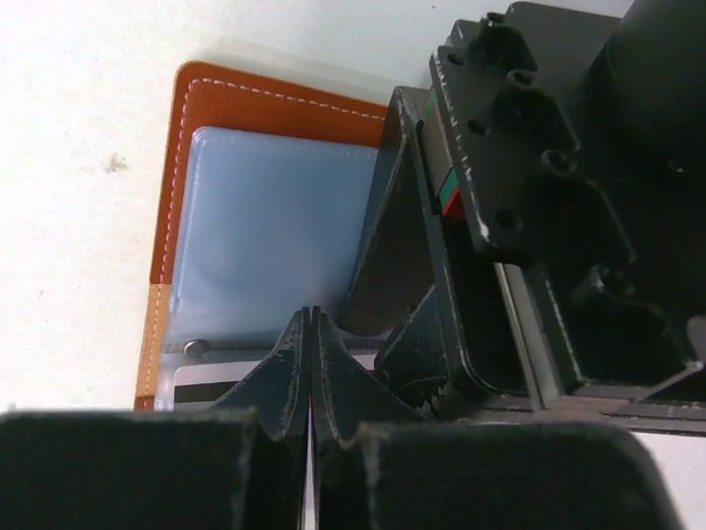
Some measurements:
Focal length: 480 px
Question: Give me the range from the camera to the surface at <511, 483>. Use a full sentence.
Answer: The camera sees the surface at <511, 483> at a depth of 31 mm.

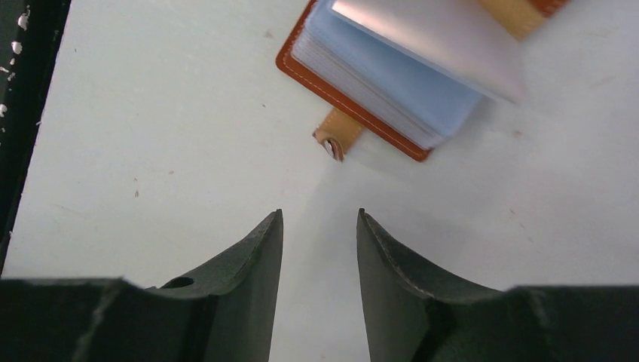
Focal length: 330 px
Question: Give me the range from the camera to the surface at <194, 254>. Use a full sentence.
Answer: The camera sees the surface at <194, 254> at a depth of 210 mm.

